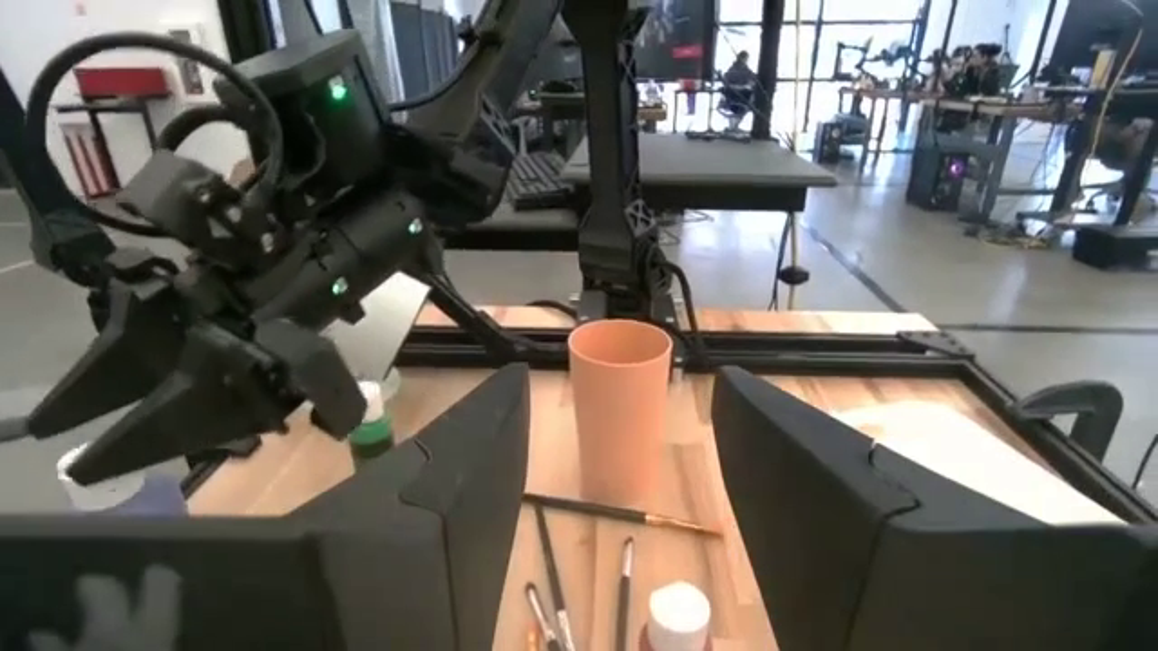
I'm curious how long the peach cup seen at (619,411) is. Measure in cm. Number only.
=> 14.7
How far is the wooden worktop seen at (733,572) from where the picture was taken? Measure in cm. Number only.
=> 40.1
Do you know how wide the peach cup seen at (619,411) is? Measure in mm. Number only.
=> 66
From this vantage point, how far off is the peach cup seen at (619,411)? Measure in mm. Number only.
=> 424
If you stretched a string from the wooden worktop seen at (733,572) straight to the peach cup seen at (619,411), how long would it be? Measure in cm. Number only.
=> 13.4
